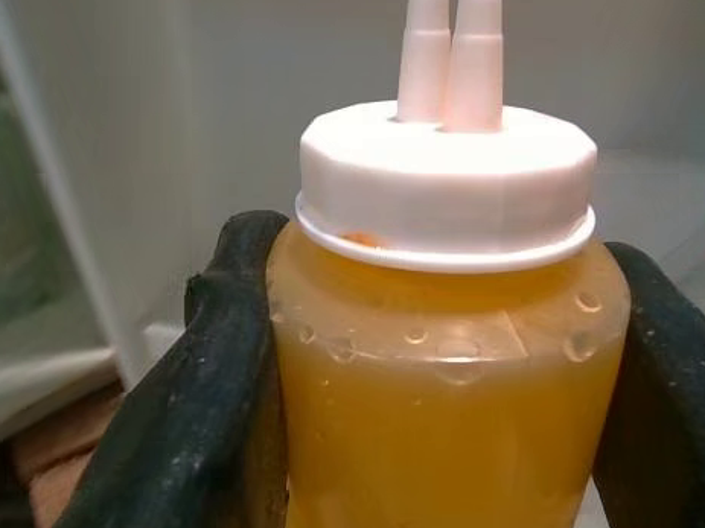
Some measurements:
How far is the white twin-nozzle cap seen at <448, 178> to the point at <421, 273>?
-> 11mm.
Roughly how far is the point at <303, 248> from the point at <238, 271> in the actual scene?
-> 9mm.
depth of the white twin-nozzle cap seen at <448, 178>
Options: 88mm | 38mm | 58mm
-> 58mm
